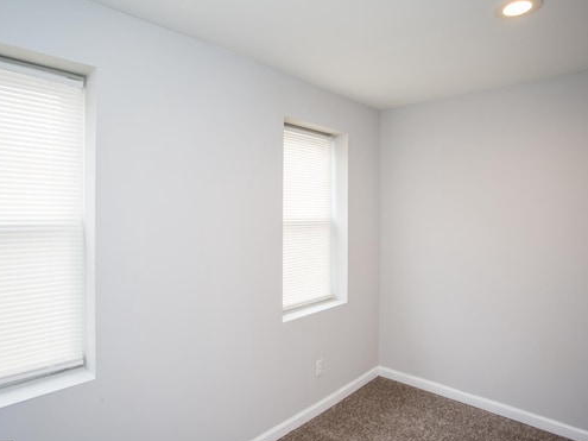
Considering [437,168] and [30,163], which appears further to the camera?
[437,168]

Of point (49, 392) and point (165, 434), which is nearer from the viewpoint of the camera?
point (49, 392)

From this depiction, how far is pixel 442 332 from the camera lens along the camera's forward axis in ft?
10.1

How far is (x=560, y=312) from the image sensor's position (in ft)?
8.19

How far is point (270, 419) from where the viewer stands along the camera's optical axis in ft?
8.04

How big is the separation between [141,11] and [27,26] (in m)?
0.48

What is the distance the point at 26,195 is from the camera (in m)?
1.65

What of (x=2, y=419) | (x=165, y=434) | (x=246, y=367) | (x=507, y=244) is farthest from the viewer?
(x=507, y=244)

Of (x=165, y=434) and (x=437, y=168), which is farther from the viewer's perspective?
(x=437, y=168)

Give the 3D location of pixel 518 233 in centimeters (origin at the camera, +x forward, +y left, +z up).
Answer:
(267, -173, -10)

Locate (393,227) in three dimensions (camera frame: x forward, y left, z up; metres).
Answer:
(3.38, -0.96, -0.07)

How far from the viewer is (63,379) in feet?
5.53

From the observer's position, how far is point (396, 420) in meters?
2.69

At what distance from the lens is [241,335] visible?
7.45ft

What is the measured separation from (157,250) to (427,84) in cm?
225

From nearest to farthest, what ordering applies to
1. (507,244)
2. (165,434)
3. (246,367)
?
(165,434) → (246,367) → (507,244)

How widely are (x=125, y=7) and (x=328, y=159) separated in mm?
1871

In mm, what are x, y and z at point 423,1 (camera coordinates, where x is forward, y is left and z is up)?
(1592, -595, 1001)

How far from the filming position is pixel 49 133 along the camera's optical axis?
170 cm

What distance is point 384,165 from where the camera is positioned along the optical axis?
3.43 meters

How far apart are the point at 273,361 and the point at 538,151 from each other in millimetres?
2451

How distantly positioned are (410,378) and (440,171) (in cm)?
190

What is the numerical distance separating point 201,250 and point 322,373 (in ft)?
4.94
